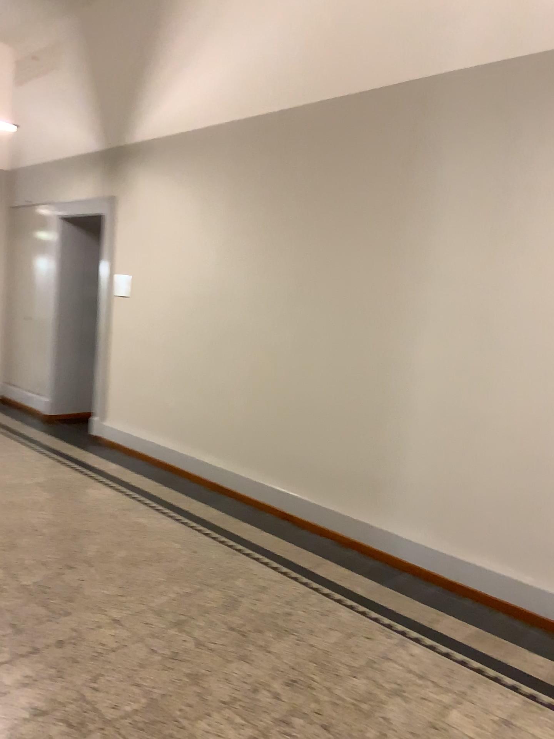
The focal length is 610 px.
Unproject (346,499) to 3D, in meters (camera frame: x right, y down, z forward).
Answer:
(0.49, 0.95, 4.23)

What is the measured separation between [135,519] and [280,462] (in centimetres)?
115

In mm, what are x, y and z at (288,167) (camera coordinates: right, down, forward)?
(95, -1462, 4629)

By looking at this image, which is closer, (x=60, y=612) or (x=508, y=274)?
(x=60, y=612)

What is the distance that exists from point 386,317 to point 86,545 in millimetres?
2356

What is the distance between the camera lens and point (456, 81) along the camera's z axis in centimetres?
363

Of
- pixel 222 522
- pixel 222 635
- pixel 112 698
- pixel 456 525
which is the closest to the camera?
pixel 112 698

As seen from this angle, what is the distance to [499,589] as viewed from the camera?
3.43 metres

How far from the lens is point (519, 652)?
9.61 feet

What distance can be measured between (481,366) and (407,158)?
4.60 ft

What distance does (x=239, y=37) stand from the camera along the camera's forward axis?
498cm

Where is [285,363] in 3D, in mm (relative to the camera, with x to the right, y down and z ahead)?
(74, 18, 4656)

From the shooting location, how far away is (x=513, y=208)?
3.37m

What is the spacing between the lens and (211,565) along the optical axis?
3.61 meters

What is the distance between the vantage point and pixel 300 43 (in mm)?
4500

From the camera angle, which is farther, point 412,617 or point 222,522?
point 222,522

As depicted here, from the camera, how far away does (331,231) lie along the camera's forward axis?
14.2 ft

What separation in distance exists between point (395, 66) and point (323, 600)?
3267 mm

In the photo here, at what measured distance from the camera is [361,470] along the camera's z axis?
13.6 feet

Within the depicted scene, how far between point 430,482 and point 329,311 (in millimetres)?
1360

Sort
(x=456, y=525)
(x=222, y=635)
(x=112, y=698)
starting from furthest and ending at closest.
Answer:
(x=456, y=525)
(x=222, y=635)
(x=112, y=698)

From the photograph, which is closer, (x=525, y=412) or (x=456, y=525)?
(x=525, y=412)

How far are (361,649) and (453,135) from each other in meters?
2.87
